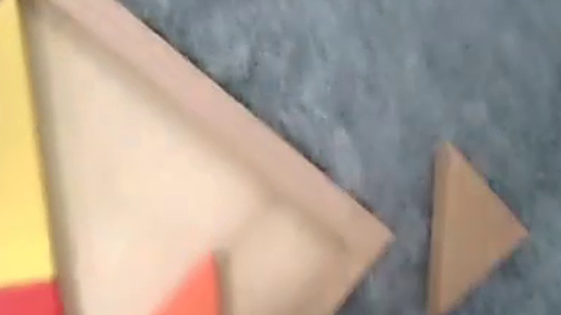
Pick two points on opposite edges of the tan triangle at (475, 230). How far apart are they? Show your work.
True span ≈ 2.5 cm
Endpoints: (431, 228), (526, 233)
Span in pixels = √((526 - 431)² + (233 - 228)²) = 95 px
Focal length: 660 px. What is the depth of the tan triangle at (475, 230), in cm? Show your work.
Distance = focal length × true span / span in pixels = 660 × 2.5 / 95 = 17.4 cm
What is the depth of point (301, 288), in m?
0.174
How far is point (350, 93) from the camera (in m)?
0.178
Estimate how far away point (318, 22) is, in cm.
17.6
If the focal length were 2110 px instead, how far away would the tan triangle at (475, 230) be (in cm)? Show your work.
Distance = focal length × true span / span in pixels = 2110 × 2.5 / 95 = 55.5 cm
